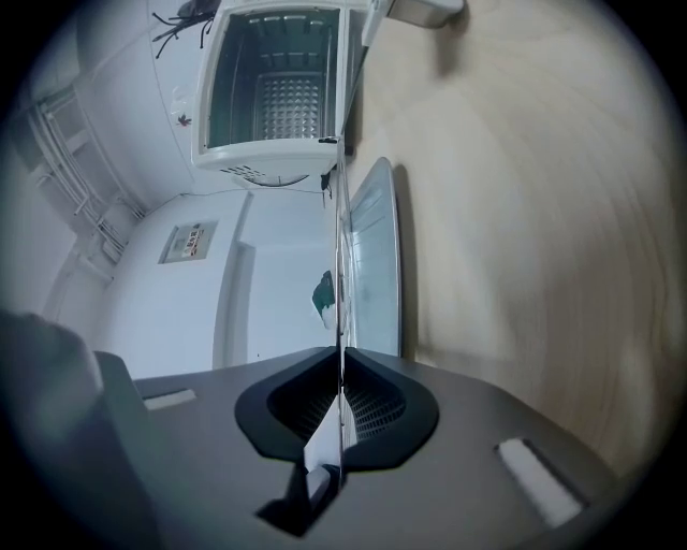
viewer distance to the tray near (371, 268) (cm): 18.6
the point at (375, 260) distance from viewpoint (cm): 18.5
line length the point at (465, 347) to the tray near (371, 268) (cm): 12.6
the point at (312, 322) distance from viewpoint (cm): 108.6
point-to-point distance the point at (312, 322)–the point at (375, 260) (cm): 101.1
